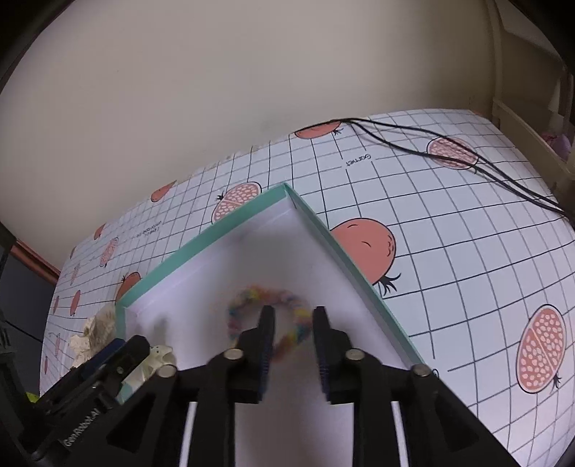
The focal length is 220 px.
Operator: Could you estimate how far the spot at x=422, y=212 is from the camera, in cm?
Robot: approx. 16.2 centimeters
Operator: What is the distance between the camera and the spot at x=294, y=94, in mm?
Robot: approx. 305 millimeters
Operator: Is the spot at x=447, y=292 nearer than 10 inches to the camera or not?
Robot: yep
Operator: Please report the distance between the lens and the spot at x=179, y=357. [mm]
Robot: approx. 158 millimeters
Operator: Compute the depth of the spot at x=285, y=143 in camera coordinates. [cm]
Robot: approx. 29.2 centimeters
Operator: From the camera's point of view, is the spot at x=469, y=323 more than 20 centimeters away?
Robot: nope
